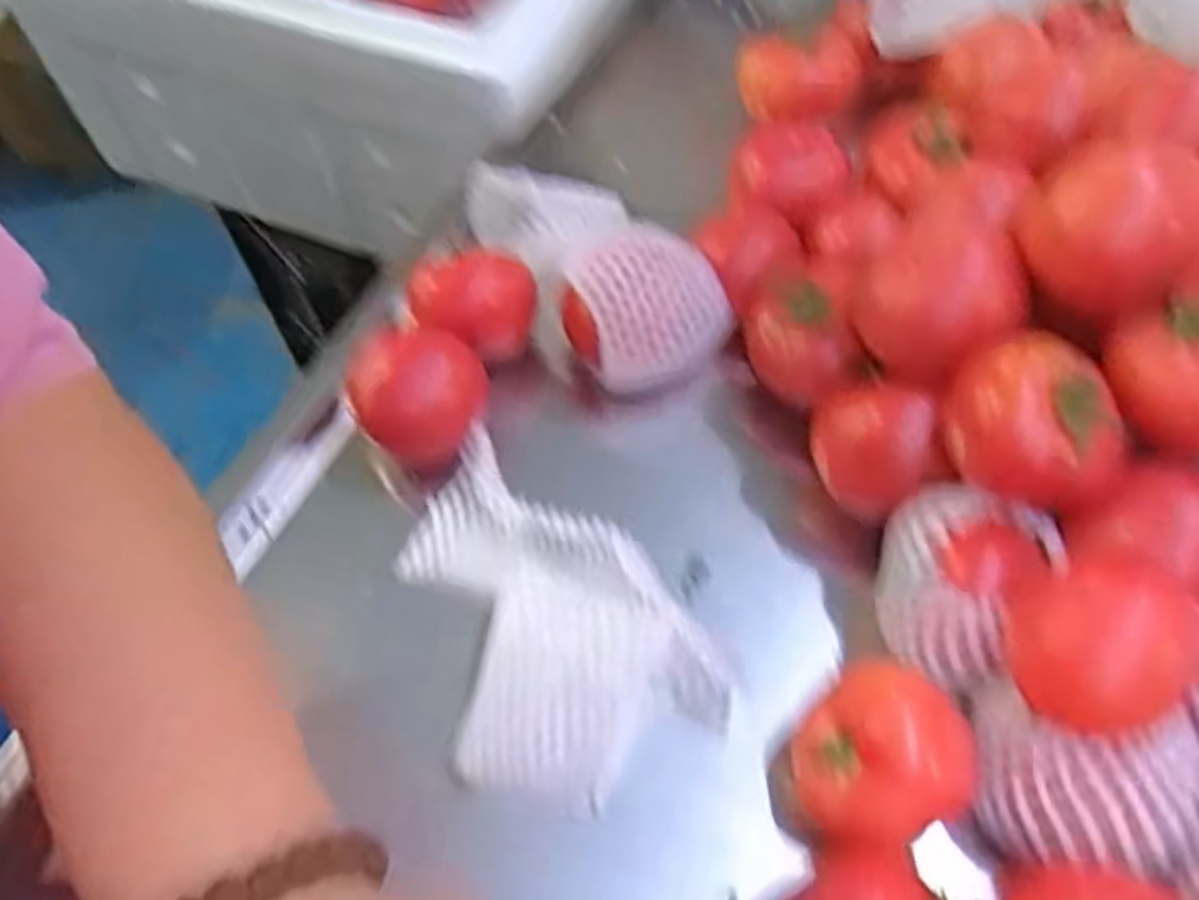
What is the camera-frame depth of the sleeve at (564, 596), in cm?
43.6
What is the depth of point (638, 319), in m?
0.48
